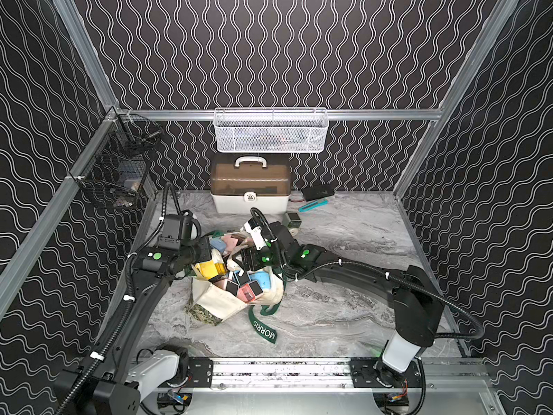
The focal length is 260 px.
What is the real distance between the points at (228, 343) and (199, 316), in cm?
12.4
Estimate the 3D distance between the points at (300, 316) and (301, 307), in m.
0.033
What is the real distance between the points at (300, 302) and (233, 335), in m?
0.250
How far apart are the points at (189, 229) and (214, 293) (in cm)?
21.8
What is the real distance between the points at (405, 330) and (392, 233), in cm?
67.7
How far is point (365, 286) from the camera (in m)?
0.505
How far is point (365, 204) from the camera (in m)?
1.186
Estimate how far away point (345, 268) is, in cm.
54.4
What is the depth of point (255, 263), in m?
0.715
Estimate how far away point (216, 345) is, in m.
0.813
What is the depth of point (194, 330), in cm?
83.9
